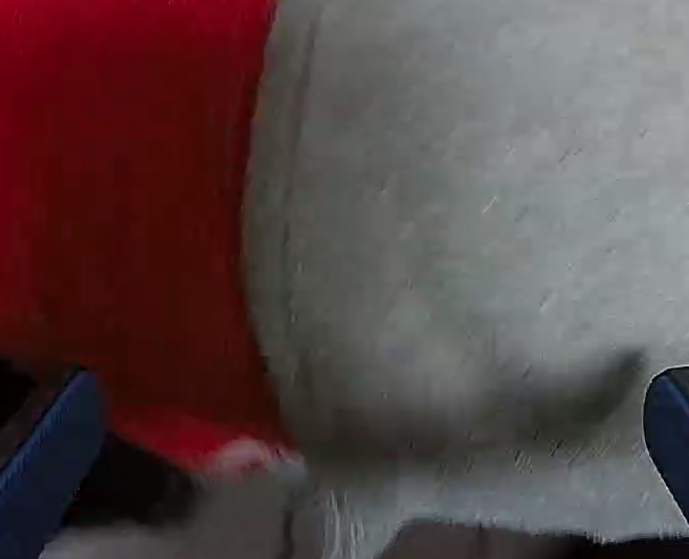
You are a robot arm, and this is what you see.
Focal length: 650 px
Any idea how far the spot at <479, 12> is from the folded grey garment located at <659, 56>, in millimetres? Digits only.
42

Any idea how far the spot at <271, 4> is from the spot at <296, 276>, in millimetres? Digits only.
47

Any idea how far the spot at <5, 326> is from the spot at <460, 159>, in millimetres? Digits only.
93

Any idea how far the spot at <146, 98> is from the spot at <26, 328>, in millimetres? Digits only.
51

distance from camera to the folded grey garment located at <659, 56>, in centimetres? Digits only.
11.7

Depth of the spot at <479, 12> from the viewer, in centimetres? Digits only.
10.8

